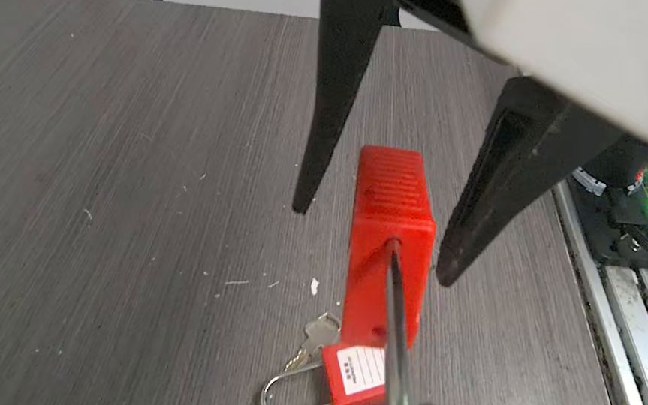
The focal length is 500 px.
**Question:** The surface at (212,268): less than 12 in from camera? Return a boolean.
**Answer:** False

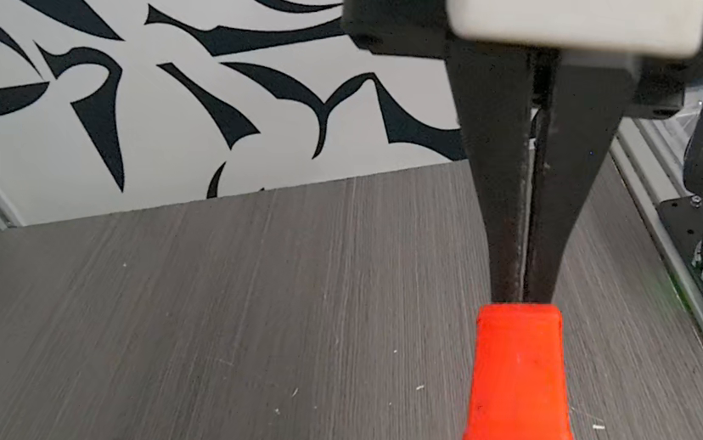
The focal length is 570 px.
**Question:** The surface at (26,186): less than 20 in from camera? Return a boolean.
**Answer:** False

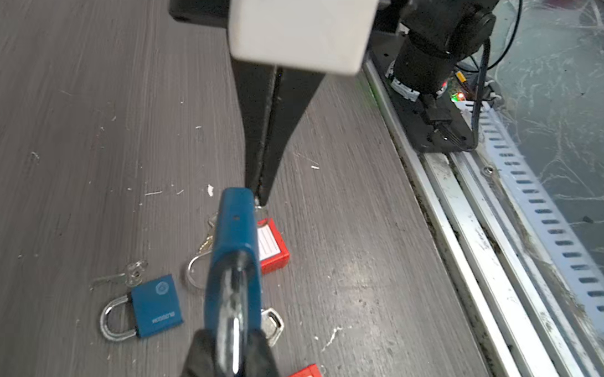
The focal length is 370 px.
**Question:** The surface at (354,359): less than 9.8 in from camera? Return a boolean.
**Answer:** False

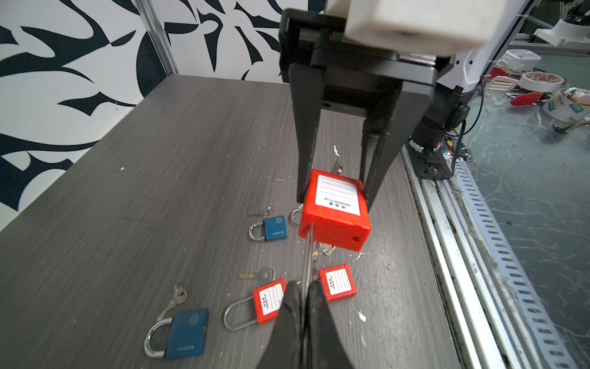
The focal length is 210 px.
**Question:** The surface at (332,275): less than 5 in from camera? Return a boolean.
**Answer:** False

